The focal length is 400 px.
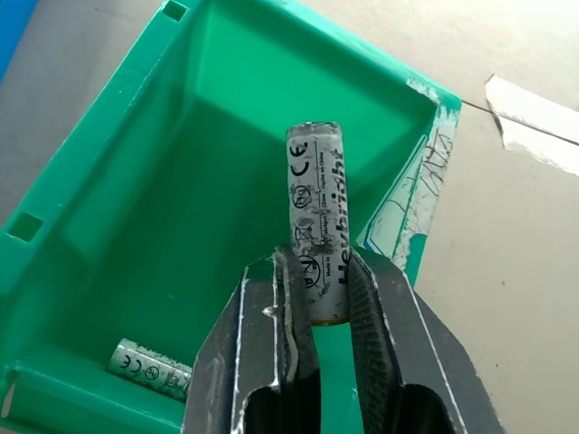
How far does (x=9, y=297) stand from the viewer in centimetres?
9.2

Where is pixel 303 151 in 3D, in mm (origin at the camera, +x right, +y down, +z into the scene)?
(3, -17, 103)

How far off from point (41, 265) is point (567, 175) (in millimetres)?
349

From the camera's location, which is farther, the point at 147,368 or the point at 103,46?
the point at 103,46

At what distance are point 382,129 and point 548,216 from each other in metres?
0.180

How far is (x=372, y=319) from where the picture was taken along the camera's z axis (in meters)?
0.068

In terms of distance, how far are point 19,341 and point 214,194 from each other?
0.103 m

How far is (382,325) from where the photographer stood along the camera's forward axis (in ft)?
0.217

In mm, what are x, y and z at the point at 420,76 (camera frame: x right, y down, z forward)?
(54, -58, 168)

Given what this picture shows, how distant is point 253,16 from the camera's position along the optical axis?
15.6 centimetres

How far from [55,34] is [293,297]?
0.206 meters

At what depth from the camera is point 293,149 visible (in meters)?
0.105

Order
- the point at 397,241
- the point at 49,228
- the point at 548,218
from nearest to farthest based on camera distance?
the point at 49,228 < the point at 397,241 < the point at 548,218

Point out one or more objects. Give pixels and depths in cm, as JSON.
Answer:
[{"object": "battery", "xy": [316, 222], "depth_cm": 9.7}]

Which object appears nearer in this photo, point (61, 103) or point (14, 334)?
point (14, 334)

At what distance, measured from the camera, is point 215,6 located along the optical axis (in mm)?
156

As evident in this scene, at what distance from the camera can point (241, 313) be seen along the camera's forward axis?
0.067 m

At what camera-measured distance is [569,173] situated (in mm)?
312
